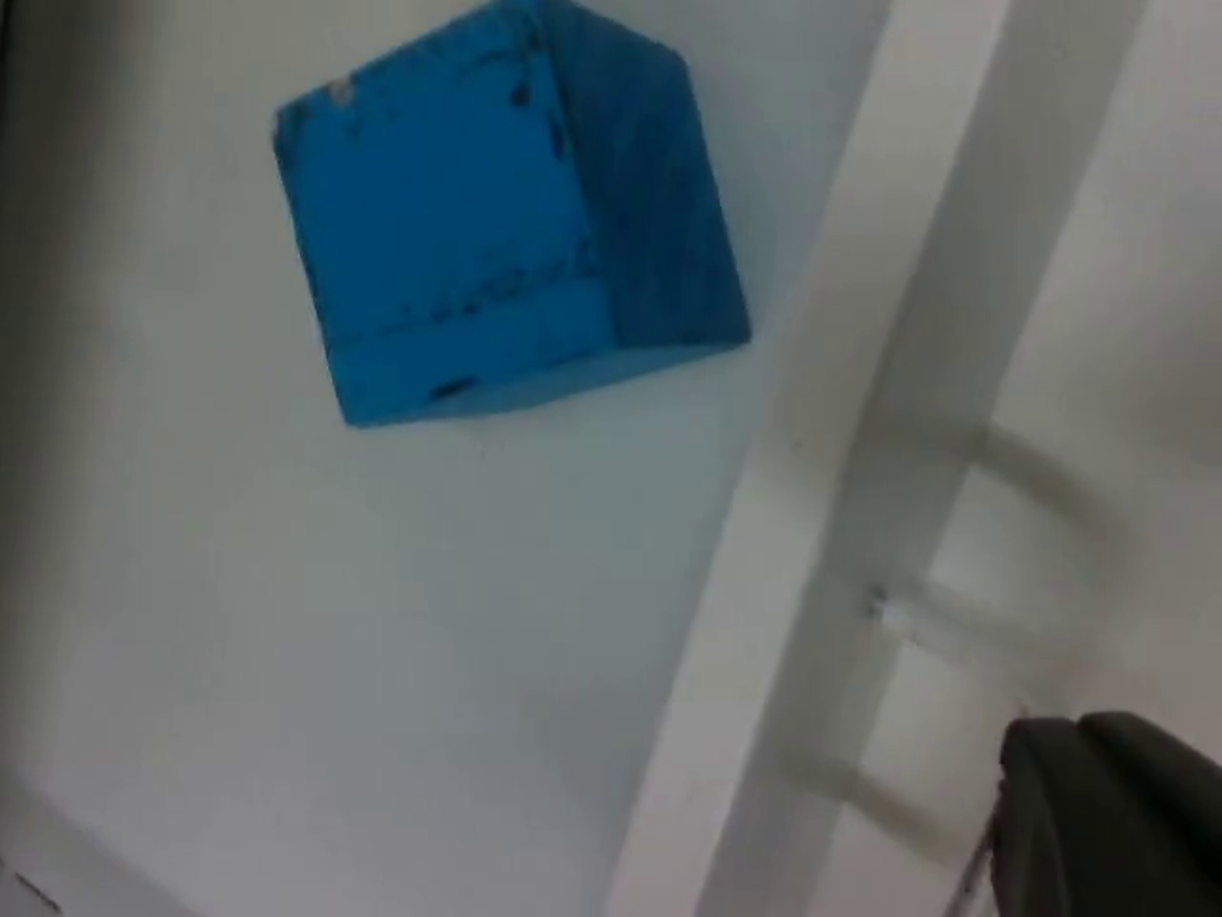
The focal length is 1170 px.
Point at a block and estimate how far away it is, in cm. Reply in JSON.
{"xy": [501, 209], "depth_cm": 16.6}
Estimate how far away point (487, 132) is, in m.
0.166
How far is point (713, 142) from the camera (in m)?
0.207
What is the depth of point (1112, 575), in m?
0.172
